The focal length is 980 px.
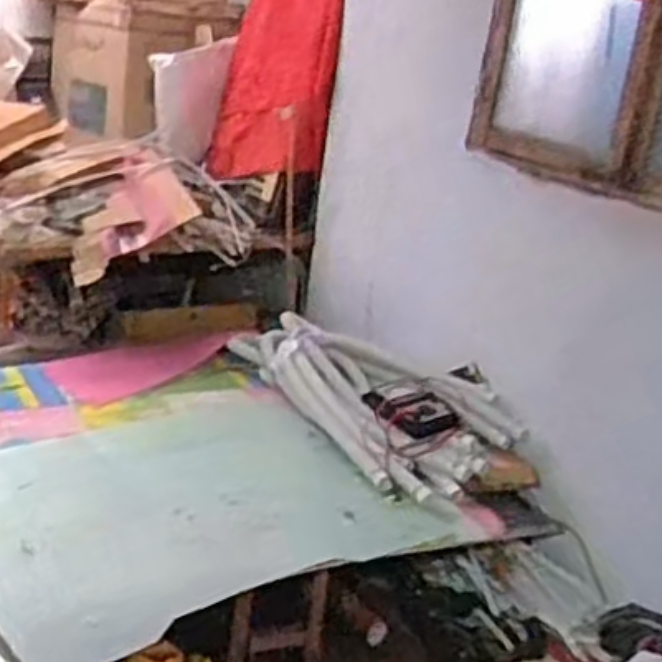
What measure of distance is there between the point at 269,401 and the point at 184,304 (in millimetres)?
519

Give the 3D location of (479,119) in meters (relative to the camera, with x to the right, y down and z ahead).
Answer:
(0.302, -0.431, 1.988)

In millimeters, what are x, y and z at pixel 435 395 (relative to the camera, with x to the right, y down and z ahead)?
(208, 127, 2016)

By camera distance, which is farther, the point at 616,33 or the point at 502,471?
the point at 502,471

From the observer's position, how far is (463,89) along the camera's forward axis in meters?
1.991

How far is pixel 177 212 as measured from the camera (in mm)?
2115

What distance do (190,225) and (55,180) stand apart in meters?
0.348

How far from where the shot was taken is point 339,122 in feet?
7.605

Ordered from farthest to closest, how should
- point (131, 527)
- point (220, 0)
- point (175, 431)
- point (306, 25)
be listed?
point (220, 0), point (306, 25), point (175, 431), point (131, 527)

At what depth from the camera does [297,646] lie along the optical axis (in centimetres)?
168.7

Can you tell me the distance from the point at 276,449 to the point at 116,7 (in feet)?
4.203

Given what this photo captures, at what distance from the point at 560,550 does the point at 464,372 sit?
1.243ft

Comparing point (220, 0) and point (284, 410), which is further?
point (220, 0)

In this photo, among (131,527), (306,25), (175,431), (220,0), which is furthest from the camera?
(220,0)

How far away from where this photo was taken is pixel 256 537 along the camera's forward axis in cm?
167.9

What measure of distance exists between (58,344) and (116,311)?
15.9 cm

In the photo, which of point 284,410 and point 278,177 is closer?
point 284,410

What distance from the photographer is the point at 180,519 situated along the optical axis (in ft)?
5.427

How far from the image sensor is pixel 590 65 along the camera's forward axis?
1.708m

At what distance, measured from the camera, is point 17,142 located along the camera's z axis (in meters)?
2.450

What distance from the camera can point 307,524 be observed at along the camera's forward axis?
172.6 centimetres

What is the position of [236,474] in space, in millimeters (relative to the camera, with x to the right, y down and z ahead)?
(-165, 248, 1727)

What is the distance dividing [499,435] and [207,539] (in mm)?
637
